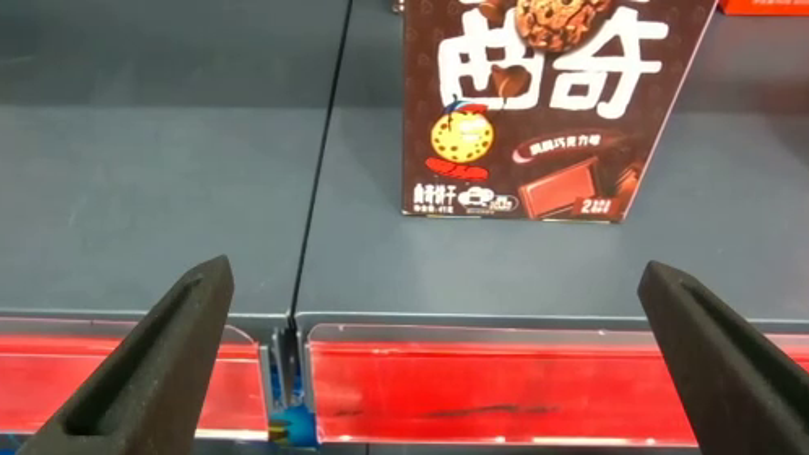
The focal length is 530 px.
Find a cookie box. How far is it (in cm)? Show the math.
Position in the image: (543, 106)
Opposite edges: (402, 111), (670, 111)
Size in the image = 670 - 402 = 268 px
Real size ≈ 10.8 cm
Distance = focal length * real size / size in the image = 530 * 10.8 / 268 = 21.4 cm
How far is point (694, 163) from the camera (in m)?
0.27
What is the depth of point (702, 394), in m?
0.10
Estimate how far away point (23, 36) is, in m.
0.33
